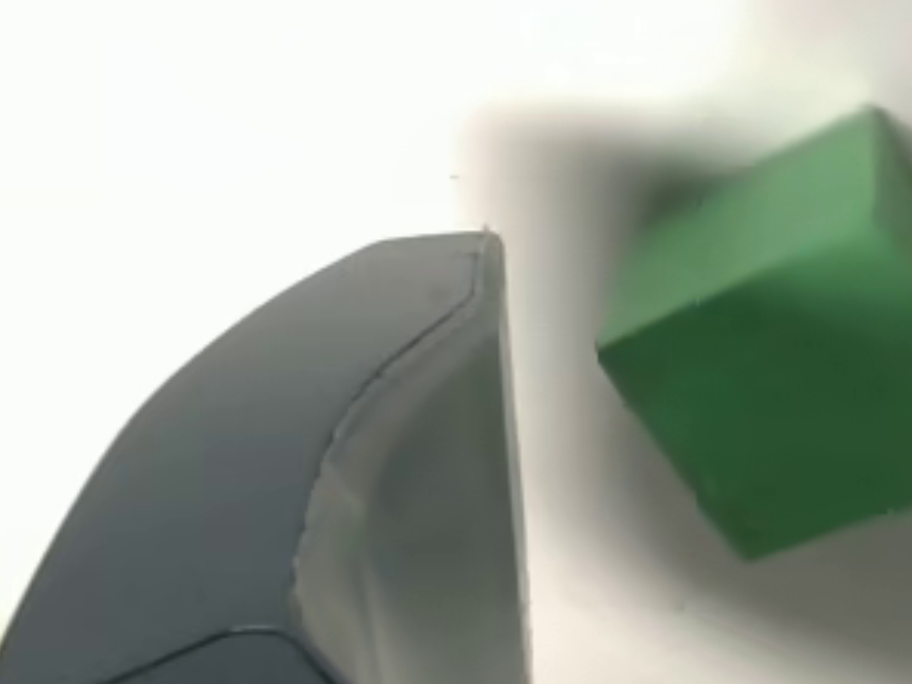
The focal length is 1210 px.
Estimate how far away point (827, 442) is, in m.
0.15
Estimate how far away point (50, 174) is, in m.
0.21
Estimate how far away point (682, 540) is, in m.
0.22
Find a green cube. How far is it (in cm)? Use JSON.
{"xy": [811, 331], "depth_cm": 14.7}
